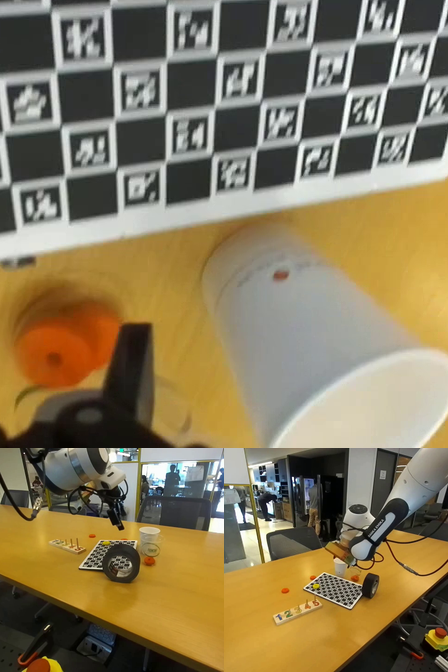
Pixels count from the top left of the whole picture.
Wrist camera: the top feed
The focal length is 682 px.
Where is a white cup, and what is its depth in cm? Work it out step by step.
Pixel: (299, 325)
Edges: (253, 431), (364, 292)
Apparent size = sqrt((364 - 253)^2 + (431 - 292)^2) = 178 px
Physical size ≈ 7.3 cm
Distance = focal length * physical size / apparent size = 682 * 7.3 / 178 = 28.0 cm
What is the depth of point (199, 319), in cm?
35.6
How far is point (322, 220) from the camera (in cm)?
34.8
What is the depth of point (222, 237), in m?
0.327
